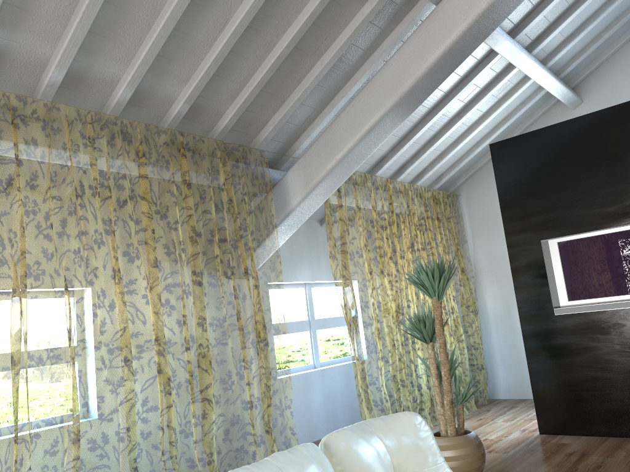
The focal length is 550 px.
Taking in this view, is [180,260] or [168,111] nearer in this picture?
[168,111]

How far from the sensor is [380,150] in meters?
5.51

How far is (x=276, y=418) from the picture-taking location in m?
9.15

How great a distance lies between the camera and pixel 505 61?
520cm

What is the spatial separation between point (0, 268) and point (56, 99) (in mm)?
5403

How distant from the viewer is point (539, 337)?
4.70 m

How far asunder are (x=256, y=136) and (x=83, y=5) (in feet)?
5.93

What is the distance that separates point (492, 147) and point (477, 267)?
2197mm

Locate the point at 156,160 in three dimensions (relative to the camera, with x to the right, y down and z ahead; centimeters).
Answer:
(-257, -123, 885)

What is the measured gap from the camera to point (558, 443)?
4.32m

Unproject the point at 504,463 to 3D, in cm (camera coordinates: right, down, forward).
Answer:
(138, 165, 396)

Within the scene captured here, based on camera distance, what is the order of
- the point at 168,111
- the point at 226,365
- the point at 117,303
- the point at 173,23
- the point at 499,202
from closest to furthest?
the point at 173,23 → the point at 168,111 → the point at 499,202 → the point at 226,365 → the point at 117,303

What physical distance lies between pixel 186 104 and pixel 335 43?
116 centimetres

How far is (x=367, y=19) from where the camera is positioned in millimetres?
3814

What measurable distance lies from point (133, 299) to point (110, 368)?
42.5 inches

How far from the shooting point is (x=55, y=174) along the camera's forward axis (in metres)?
8.42

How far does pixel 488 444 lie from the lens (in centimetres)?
453

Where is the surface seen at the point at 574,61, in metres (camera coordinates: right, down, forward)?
(2.71, -1.83, 5.71)

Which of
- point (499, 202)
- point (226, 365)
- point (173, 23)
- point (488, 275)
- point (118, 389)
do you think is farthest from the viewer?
point (226, 365)

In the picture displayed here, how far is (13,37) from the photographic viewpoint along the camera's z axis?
2853 mm

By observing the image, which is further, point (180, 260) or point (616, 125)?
point (180, 260)

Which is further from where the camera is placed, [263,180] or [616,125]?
[263,180]

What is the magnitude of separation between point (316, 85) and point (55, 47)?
6.27 ft
